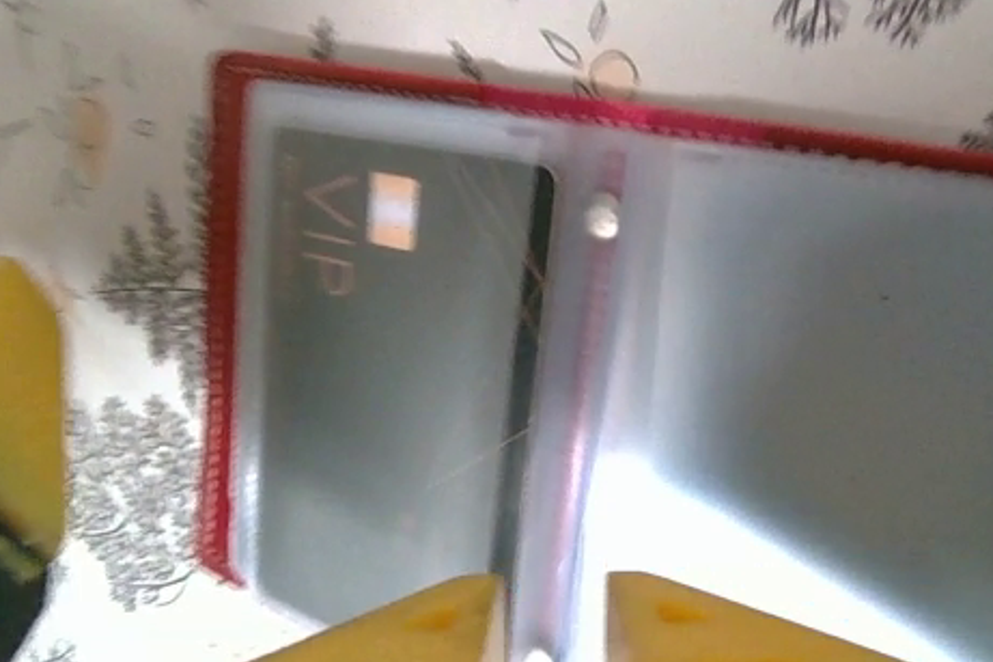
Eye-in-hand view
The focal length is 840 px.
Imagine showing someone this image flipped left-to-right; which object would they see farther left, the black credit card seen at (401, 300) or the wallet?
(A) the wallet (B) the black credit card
A
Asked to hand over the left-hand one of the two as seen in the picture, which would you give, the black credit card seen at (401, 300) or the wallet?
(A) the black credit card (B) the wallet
A
